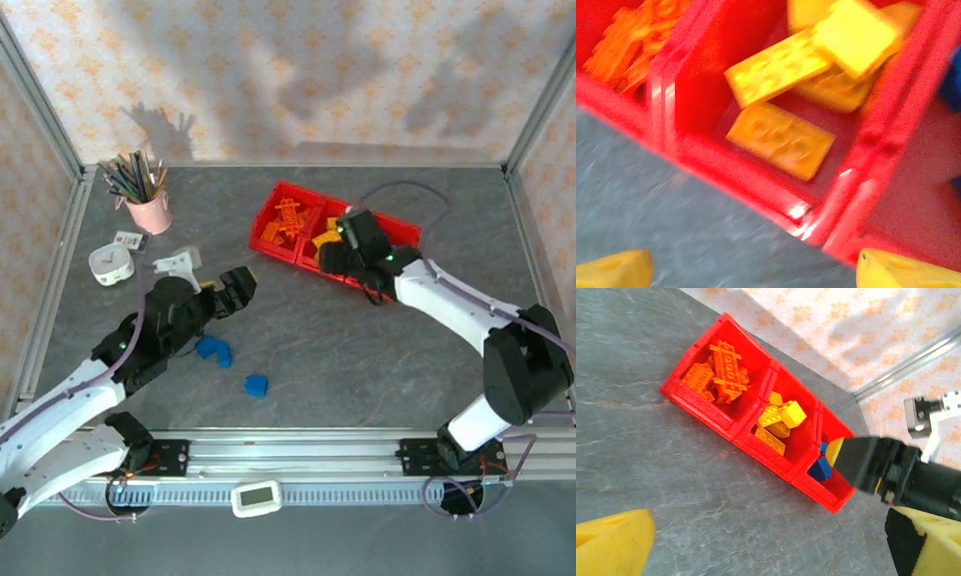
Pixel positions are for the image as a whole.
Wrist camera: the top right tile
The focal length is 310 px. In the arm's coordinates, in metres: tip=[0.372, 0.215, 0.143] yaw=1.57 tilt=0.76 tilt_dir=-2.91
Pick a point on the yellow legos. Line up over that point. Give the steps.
Yellow legos: pixel (814, 63)
Spot straight below the gripper: (795, 248)
Gap right in the image ≈ 0.022 m
Gap up in the image ≈ 0.118 m
Image right, in the arm's axes = (cos(yaw), sin(yaw)) = (cos(1.57), sin(1.57)) = (0.001, 1.000)
Image up, in the arm's axes = (-sin(yaw), cos(yaw)) = (-1.000, 0.001)
Move = gap right · image right + gap up · image up = 0.022 · (0.001, 1.000) + 0.118 · (-1.000, 0.001) = (-0.118, 0.022) m
Goal = tip + move = (0.372, 0.215) + (-0.118, 0.022) = (0.254, 0.237) m
Distance to move = √((-0.118)² + 0.022²) = 0.120 m
Lined up already (within 0.02 m)? 0.120 ≥ 0.02, so no
